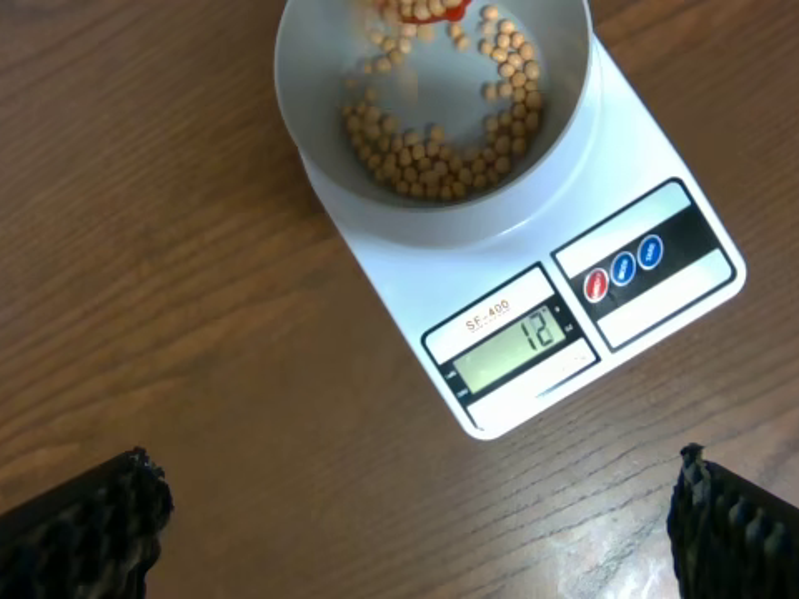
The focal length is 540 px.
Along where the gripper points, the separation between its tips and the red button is 159mm.
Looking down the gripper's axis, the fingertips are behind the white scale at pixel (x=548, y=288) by 159mm.
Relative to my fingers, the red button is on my right.
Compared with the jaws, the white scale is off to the right.
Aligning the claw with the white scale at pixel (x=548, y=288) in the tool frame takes 60mm to the right and 34mm down.
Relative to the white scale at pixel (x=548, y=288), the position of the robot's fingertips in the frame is lower.
